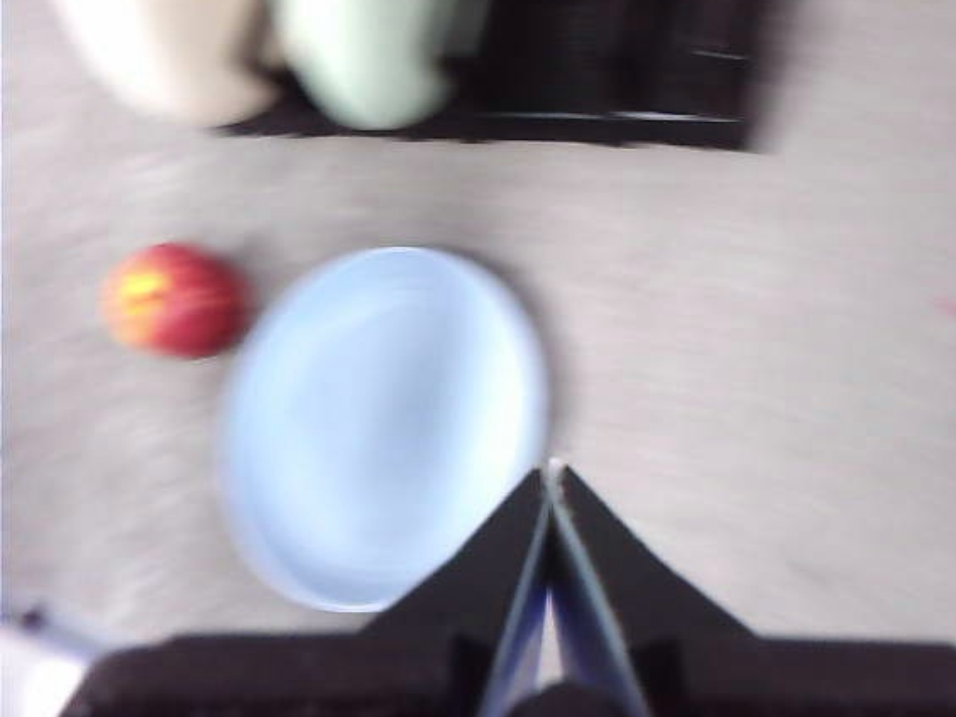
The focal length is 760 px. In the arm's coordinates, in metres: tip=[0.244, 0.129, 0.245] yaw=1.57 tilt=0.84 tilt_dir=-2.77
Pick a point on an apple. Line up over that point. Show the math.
Apple: at (175, 300)
Spot straight below the gripper: (753, 594)
Error right in the image ≈ -0.306 m
Error up in the image ≈ 0.166 m
Image right, in the arm's axes = (cos(yaw), sin(yaw)) = (cos(1.57), sin(1.57)) = (0.001, 1.000)
Image up, in the arm's axes = (-sin(yaw), cos(yaw)) = (-1.000, 0.001)
Move = error right × image right + error up × image up = -0.306 × (0.001, 1.000) + 0.166 × (-1.000, 0.001) = (-0.166, -0.306) m
Goal = tip + move = (0.244, 0.129) + (-0.166, -0.306) = (0.078, -0.177) m
Distance to move = √((-0.166)² + (-0.306)²) = 0.348 m
Lined up already (within 0.02 m)? 0.348 ≥ 0.02, so no
